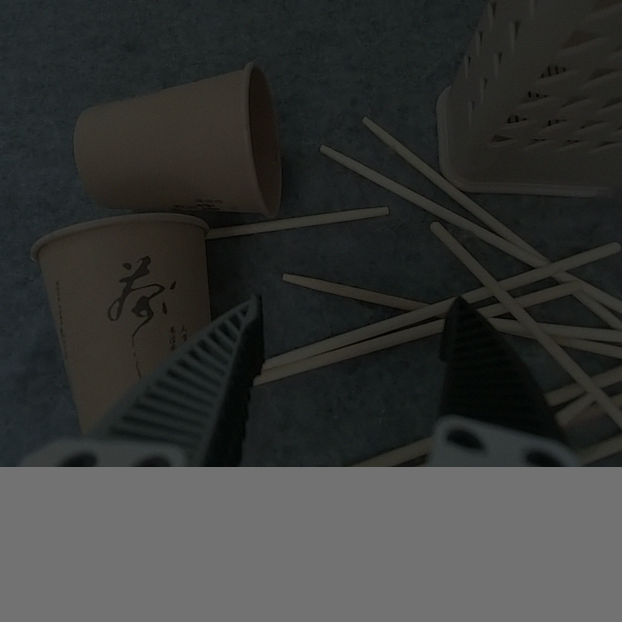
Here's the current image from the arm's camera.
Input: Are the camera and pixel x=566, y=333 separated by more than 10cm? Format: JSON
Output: {"value": true}
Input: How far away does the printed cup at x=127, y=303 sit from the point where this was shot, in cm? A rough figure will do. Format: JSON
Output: {"value_cm": 16}
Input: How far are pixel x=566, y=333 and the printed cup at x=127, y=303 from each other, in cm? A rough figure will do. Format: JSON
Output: {"value_cm": 19}
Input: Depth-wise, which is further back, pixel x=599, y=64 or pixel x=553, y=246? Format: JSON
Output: {"value": "pixel x=553, y=246"}
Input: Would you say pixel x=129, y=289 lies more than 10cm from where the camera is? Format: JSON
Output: {"value": true}
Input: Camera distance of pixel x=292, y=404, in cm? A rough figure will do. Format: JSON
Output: {"value_cm": 21}
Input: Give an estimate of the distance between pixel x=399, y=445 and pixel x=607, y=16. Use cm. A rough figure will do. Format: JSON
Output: {"value_cm": 18}
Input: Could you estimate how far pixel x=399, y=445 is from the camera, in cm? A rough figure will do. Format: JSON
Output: {"value_cm": 20}
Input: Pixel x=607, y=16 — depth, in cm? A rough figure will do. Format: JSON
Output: {"value_cm": 12}
